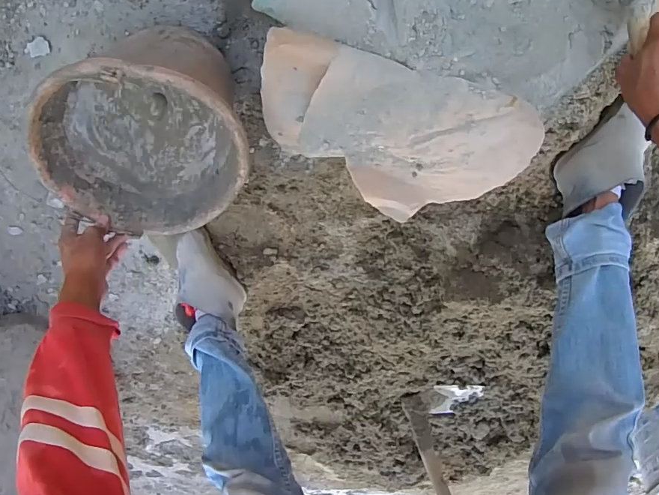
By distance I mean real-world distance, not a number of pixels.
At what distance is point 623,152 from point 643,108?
0.706 feet

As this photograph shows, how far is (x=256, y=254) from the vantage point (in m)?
0.848

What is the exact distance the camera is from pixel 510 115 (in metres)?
0.507

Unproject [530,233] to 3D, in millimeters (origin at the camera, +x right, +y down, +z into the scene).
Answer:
(322, -26, 693)

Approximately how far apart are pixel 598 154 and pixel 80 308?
664 millimetres

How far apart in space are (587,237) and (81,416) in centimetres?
58.8

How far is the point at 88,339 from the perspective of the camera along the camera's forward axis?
39.4cm

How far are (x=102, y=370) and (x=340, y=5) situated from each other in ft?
1.434

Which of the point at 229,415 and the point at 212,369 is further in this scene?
the point at 212,369

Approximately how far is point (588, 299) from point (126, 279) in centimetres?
87.6

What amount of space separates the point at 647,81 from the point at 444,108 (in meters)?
0.232

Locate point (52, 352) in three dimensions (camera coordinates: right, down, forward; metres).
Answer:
(-0.263, 0.092, 0.367)

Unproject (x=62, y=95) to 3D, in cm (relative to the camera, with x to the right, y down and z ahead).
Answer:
(-34.9, -19.7, 49.9)

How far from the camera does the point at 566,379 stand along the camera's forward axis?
45.8 centimetres

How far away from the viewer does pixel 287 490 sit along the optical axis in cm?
57.0

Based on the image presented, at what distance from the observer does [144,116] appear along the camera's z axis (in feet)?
1.823

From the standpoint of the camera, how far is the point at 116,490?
28.3 centimetres

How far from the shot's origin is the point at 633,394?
411 mm

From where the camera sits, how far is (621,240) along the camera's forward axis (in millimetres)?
510
